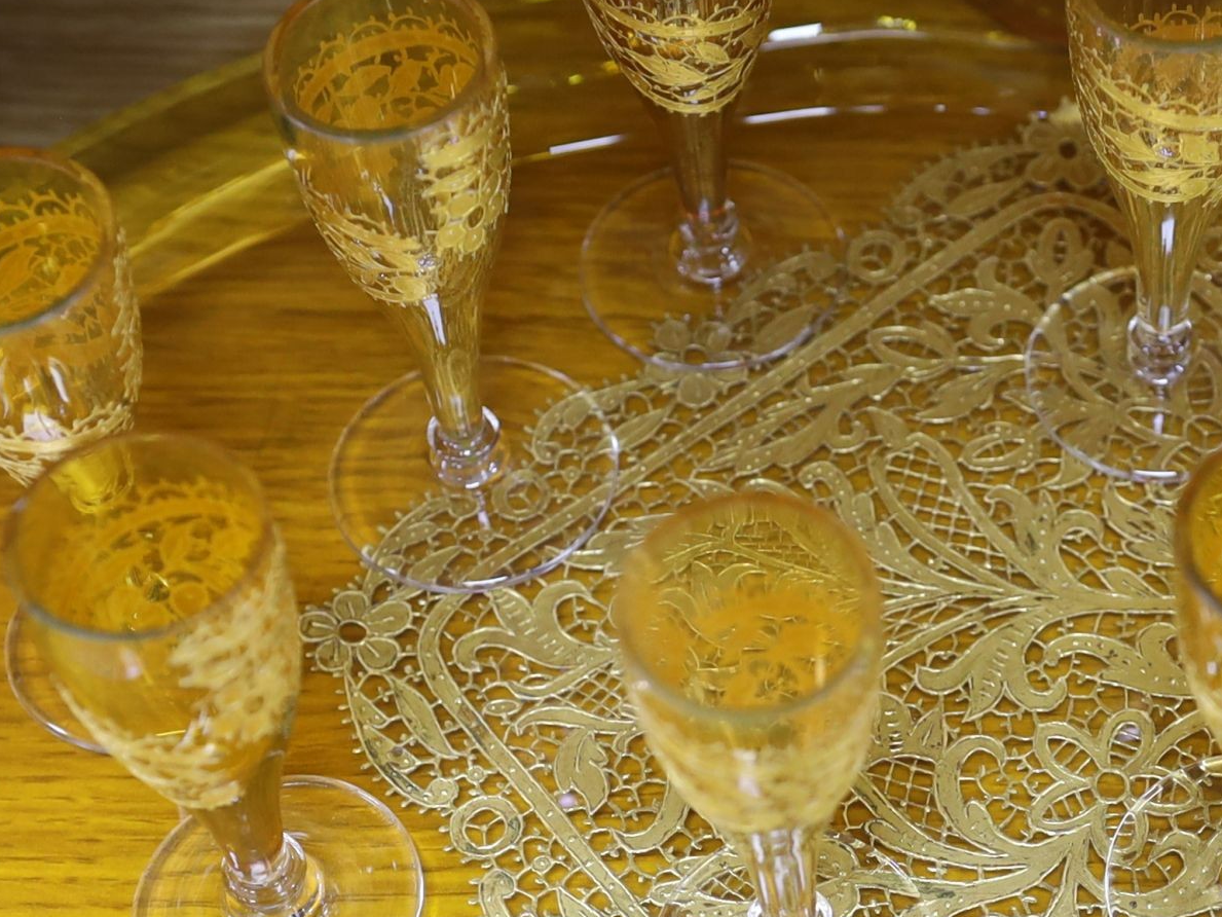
the glass rim located at (x=179, y=619), width
Approximately 3.9 cm
How far back from the lens is the glass rim located at (x=179, y=619)?
Approximately 49.7 cm
